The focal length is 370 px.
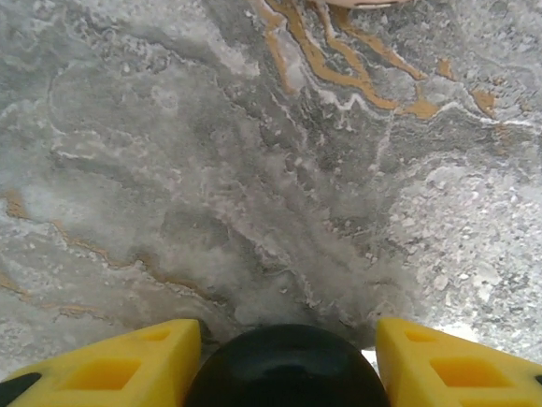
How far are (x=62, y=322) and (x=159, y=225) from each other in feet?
0.122

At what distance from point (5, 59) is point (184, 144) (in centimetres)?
4.4

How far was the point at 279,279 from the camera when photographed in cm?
9.6

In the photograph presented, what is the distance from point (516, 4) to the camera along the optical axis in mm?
85

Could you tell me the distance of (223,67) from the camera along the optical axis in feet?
0.280

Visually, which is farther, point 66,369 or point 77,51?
point 77,51

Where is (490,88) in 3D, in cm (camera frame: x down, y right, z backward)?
(-2.8, 5.4, -8.9)

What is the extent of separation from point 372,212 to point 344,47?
0.135 feet

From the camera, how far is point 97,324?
0.317 feet

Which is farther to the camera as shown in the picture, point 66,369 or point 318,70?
point 318,70

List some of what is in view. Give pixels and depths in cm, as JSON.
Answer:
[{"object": "tabletop", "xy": [257, 162], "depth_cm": 9.0}]

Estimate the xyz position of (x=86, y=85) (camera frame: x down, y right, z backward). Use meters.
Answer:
(-0.027, -0.043, -0.085)

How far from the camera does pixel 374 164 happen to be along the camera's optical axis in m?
0.092

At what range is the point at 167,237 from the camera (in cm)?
9.3

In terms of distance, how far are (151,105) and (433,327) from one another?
0.310ft

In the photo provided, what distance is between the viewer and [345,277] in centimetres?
9.7

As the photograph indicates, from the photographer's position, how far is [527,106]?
90mm
